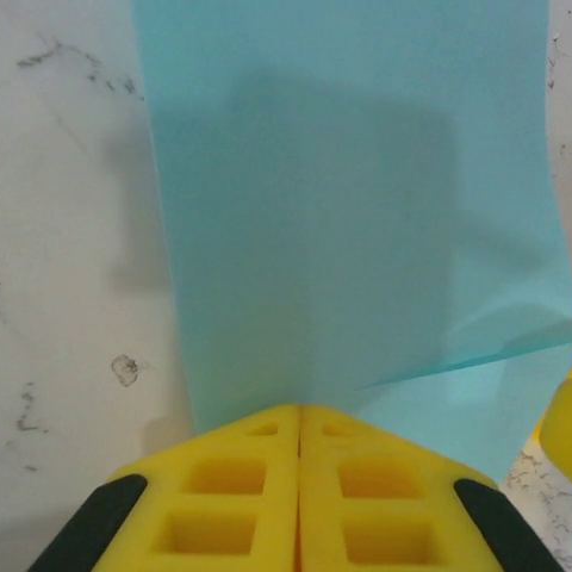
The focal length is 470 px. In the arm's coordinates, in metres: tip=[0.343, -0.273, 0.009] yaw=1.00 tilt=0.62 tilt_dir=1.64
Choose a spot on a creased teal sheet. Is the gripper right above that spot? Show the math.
Creased teal sheet: at (370, 261)
Where the gripper would land: (299, 429)
Error right in the image ≈ 0.015 m
Error up in the image ≈ 0.034 m
Image right, in the arm's axes = (cos(yaw), sin(yaw)) = (cos(1.00), sin(1.00)) = (0.540, 0.841)
Image up, in the arm's axes = (-sin(yaw), cos(yaw)) = (-0.841, 0.540)
Move = error right × image right + error up × image up = 0.015 × (0.540, 0.841) + 0.034 × (-0.841, 0.540) = (-0.020, 0.031) m
Goal = tip + move = (0.343, -0.273) + (-0.020, 0.031) = (0.323, -0.242) m
Length of the move = √((-0.020)² + 0.031²) = 0.037 m
Lined up (within 0.02 m)? 0.037 ≥ 0.02, so no
